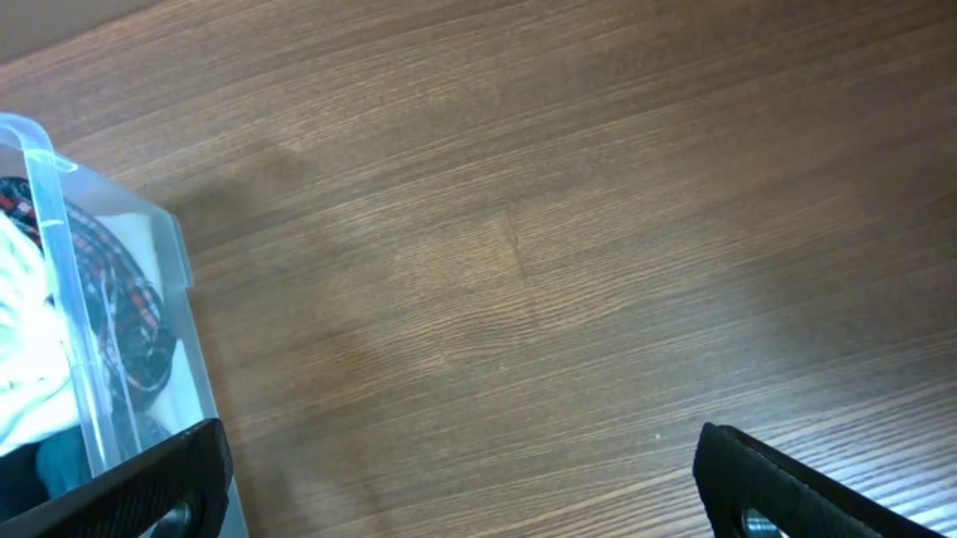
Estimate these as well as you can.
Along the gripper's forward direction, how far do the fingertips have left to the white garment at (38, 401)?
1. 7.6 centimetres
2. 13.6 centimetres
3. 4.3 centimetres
2
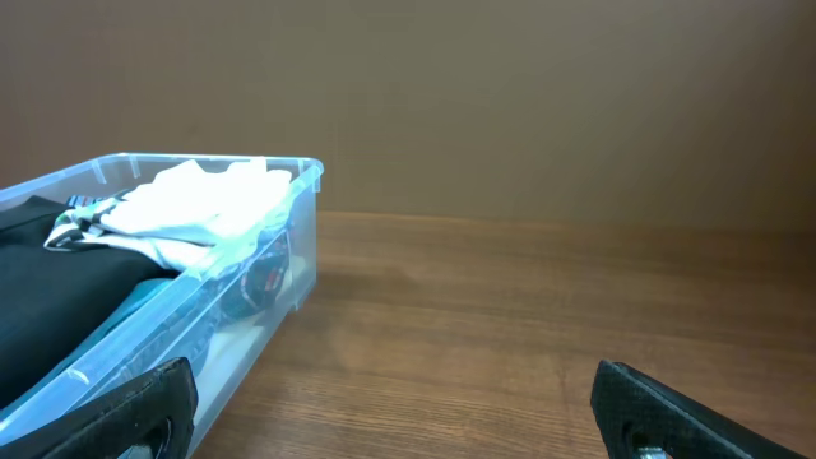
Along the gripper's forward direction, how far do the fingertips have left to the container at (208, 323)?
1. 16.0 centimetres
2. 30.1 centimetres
1
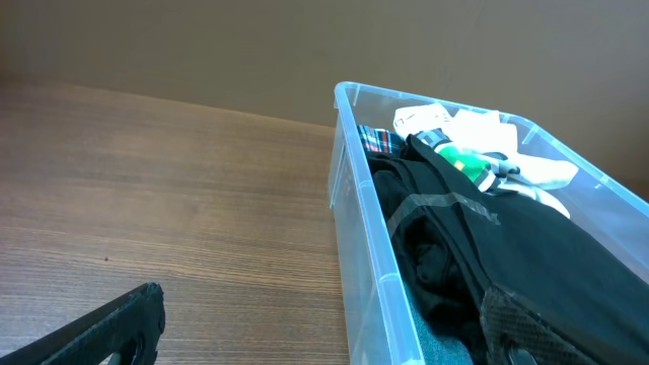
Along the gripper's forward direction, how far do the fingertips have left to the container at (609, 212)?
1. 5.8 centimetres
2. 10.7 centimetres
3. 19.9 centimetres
3
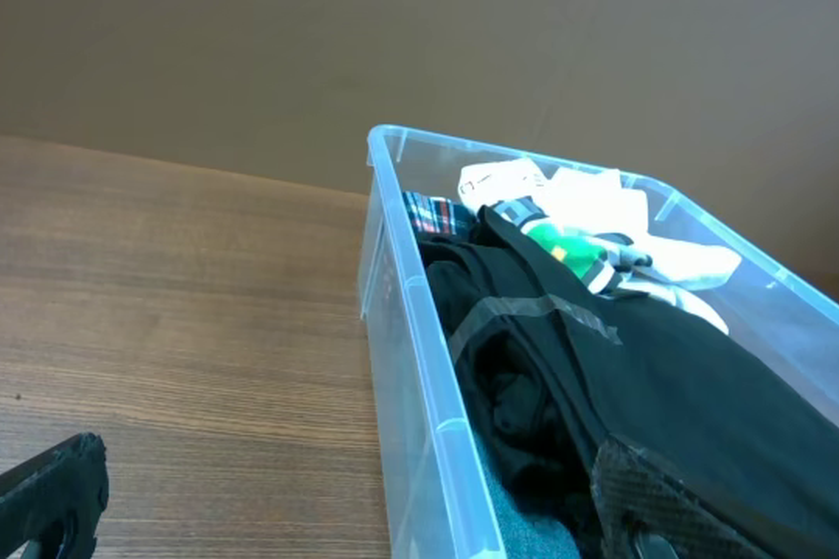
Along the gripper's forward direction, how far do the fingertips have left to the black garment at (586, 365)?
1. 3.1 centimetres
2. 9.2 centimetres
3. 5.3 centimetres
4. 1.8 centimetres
2
